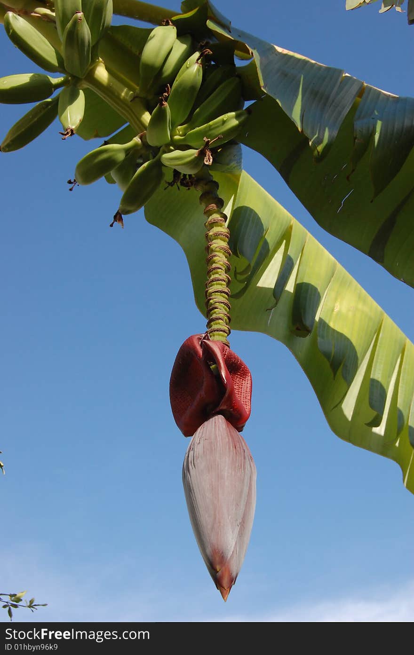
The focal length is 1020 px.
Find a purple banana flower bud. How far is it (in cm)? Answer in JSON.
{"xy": [220, 498], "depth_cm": 112.0}
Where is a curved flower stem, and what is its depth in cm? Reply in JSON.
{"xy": [215, 256], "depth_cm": 132.8}
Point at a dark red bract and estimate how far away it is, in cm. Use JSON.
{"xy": [209, 385], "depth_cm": 119.5}
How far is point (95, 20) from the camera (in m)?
1.49
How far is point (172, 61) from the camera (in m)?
1.54
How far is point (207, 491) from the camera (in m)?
1.12
